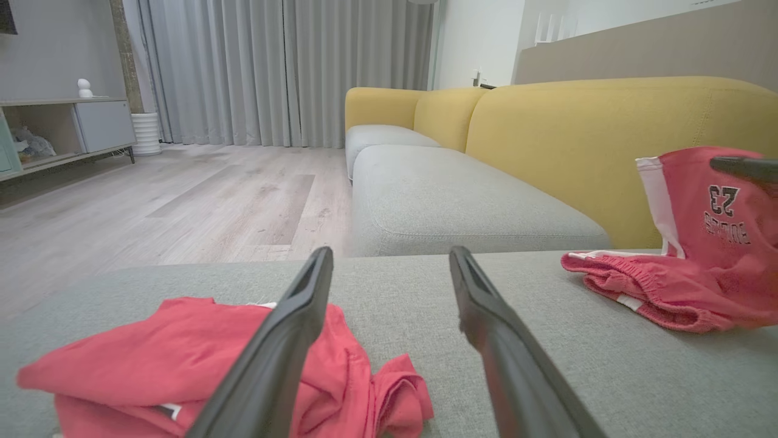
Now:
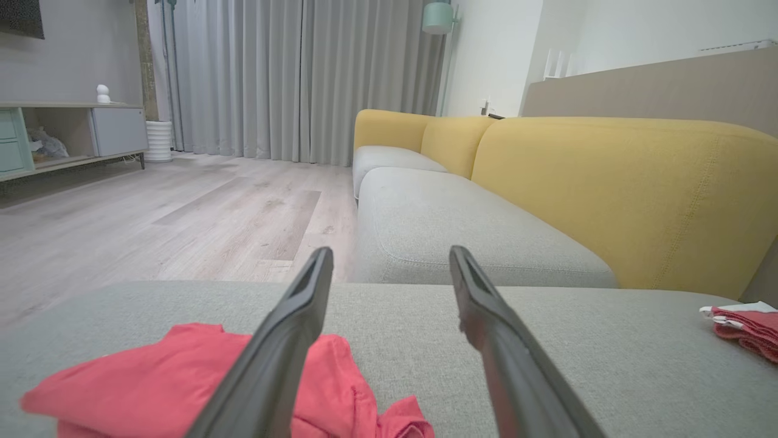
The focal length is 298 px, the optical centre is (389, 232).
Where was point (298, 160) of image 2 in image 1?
[289, 145]
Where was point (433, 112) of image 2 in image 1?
[424, 86]
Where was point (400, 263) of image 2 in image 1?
[394, 236]
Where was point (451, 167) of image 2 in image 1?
[444, 141]
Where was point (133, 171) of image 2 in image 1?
[123, 166]
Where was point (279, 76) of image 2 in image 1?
[264, 59]
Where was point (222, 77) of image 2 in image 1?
[205, 63]
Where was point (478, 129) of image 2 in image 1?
[470, 101]
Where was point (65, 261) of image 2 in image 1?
[63, 259]
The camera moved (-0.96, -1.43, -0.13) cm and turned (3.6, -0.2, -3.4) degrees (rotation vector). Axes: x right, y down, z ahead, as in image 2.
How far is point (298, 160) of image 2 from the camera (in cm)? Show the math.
Match in image 1: (289, 145)
Lens distortion: small
Corrected for the turn = (289, 145) rotated by (-3.6, 0.2, 3.4) degrees = (297, 159)
Disparity in x = 297 - 298 = -1 px, too small to triangulate
Depth: about 350.8 cm
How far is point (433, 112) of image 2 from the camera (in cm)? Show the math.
Match in image 1: (424, 86)
Lens distortion: small
Corrected for the turn = (424, 86) rotated by (-3.6, 0.2, 3.4) degrees = (432, 111)
Disparity in x = 432 - 433 = -1 px, too small to triangulate
Depth: about 351.6 cm
